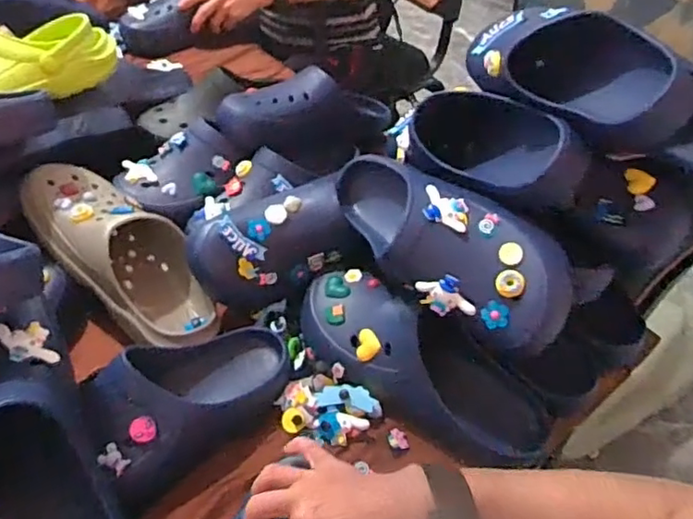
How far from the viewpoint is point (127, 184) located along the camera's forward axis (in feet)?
2.581

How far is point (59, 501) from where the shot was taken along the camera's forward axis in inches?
18.68

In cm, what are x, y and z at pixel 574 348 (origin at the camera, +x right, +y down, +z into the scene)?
(24.4, 9.6, 64.0)

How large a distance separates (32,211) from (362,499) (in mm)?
501

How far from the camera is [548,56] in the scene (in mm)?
610

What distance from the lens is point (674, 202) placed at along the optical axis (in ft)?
1.944

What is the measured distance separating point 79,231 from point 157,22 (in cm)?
61.3

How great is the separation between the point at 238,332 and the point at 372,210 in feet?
0.672

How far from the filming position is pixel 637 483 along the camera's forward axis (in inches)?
17.39

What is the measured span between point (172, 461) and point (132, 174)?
1.323ft

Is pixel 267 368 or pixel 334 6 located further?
pixel 334 6

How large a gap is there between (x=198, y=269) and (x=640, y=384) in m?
0.910

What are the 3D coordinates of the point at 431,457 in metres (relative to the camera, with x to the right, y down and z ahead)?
(0.086, 0.199, 0.599)

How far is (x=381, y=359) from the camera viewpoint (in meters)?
0.620

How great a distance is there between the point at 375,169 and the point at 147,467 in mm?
385

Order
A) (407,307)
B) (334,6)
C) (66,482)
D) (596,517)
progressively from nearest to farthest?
1. (596,517)
2. (66,482)
3. (407,307)
4. (334,6)

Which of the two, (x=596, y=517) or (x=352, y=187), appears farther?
(x=352, y=187)

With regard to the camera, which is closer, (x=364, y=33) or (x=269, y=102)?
(x=269, y=102)

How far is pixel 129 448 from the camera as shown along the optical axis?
54.5 centimetres

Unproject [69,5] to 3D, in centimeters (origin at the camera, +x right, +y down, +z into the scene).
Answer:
(-45.9, -42.2, 98.9)

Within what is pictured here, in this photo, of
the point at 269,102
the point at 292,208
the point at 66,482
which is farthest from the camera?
the point at 269,102

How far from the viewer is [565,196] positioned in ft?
2.040

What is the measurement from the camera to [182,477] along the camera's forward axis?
56.9 cm
